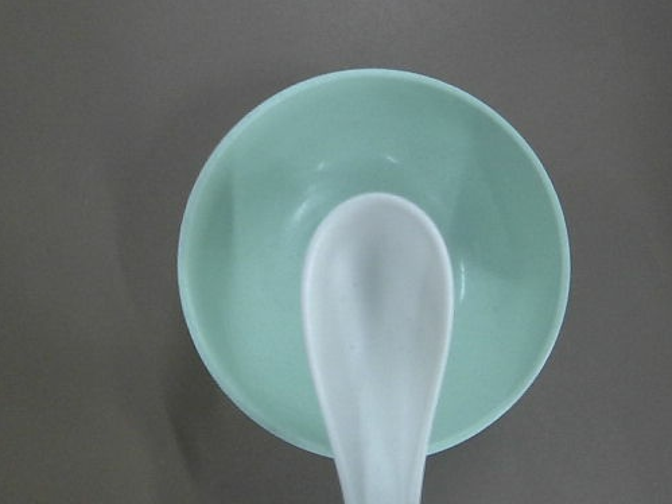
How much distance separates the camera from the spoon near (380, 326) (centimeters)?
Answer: 19.3 centimeters
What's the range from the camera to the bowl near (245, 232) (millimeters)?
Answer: 242 millimeters
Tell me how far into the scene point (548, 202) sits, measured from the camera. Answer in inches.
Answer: 8.5 inches
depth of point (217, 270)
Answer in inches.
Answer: 8.9 inches
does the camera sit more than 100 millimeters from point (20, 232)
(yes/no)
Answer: yes
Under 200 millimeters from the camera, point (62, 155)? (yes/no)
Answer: no
